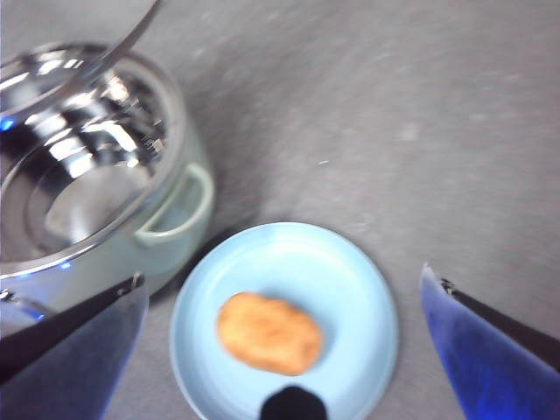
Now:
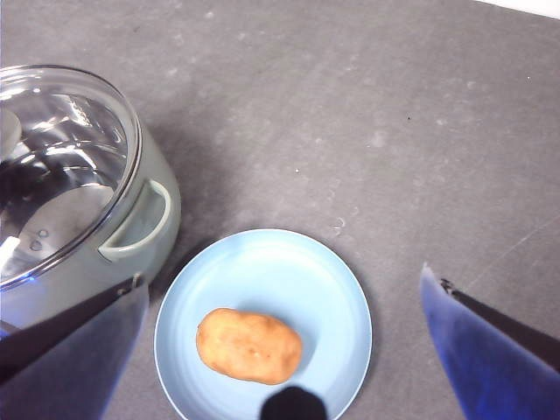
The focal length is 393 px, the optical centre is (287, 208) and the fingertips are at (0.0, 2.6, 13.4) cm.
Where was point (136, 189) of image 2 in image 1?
[175, 174]
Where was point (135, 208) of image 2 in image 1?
[172, 193]
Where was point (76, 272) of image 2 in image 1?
[110, 257]
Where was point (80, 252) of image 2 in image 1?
[116, 236]
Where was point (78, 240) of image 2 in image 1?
[115, 224]
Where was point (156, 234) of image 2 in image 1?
[195, 220]
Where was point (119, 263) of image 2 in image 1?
[155, 249]
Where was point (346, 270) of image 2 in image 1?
[370, 269]
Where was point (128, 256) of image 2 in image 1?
[163, 243]
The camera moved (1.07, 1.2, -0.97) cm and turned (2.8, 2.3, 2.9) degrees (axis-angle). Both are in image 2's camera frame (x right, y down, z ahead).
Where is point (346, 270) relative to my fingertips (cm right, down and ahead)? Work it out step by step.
Same point in image 1: (370, 269)
Lens distortion: small
With the camera's turn undone = (370, 269) rotated by (-2.8, -2.3, -2.9) degrees = (358, 284)
Shift in y = 284 - 270 = 14 px
Pixels from centre = 284 - 208 = 76 px
Depth = (focal length · move down - pixels from centre · move ahead) / shift = (393 · 1.2 - 76 · (-0.97)) / 14 = (471.6 - (-73.72)) / 14 = 545.32 / 14 = 39.0 cm
Right of the camera = (x - centre x) · depth / focal length = (346 - 287) · 39.0 / 393 = 5.9 cm
Down from the camera = (y - centre y) · depth / focal length = (270 - 208) · 39.0 / 393 = 6.2 cm
Offset = (right, down, depth) - fingertips = (5.9, 6.2, 39.0) - (0.0, 2.6, 13.4) = (5.9, 3.6, 25.6) cm
Between the fingers? no
